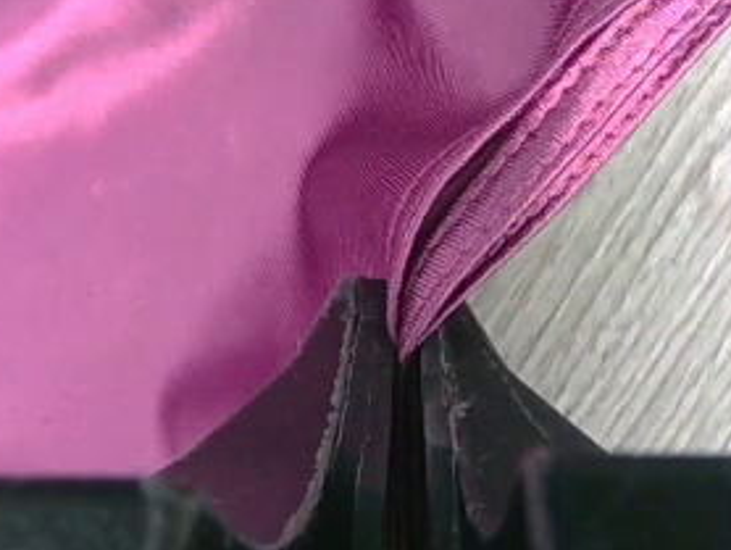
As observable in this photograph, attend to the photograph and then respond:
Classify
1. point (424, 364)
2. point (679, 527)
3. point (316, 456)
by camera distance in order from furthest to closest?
1. point (424, 364)
2. point (316, 456)
3. point (679, 527)

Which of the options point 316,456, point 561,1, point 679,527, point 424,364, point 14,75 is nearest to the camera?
point 679,527

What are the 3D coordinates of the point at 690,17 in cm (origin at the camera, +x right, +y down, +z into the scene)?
(4.1, -3.3, 12.7)

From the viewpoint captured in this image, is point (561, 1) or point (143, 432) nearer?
point (561, 1)

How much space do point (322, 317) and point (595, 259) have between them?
0.073 metres

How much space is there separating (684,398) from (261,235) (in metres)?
0.084

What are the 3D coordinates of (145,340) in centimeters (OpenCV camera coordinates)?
(-4.2, 1.2, 20.4)

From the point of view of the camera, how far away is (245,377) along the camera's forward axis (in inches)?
7.92

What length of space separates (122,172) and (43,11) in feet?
0.107

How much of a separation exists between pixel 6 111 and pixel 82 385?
0.181ft

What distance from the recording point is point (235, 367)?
0.660ft

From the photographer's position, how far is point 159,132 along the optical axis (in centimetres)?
19.3

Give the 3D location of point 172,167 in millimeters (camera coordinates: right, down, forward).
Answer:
(-36, -20, 194)

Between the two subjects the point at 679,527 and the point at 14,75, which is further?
the point at 14,75

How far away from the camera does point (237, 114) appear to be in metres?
0.188

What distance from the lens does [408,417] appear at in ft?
0.392

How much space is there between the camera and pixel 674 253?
18.5 centimetres

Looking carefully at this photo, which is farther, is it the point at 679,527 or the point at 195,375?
the point at 195,375

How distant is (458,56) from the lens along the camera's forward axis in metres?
0.175

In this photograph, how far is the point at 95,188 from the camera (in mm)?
198

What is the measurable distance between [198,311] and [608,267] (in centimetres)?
7.7

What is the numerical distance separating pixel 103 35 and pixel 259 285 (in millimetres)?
54

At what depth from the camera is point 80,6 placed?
0.188 metres
